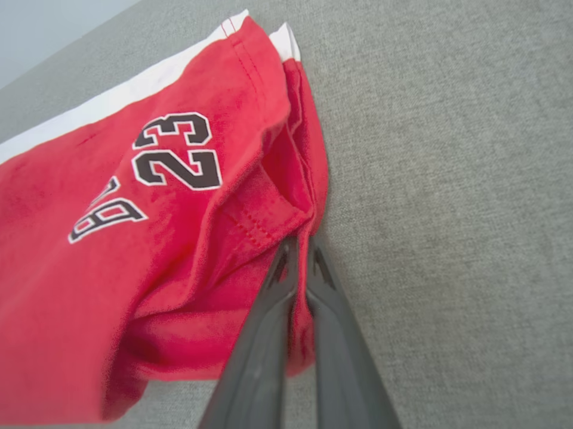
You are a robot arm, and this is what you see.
Prompt: which is nearer, pixel x=234, y=307 or pixel x=18, y=139
Response: Pixel x=234, y=307.

Prompt: Please tell me the depth of pixel x=200, y=288 as seen from the camera. I need it in mm.
Response: 96 millimeters.

Prompt: camera to pixel x=489, y=382 distance pls
I need it in mm.
Response: 82 millimeters.

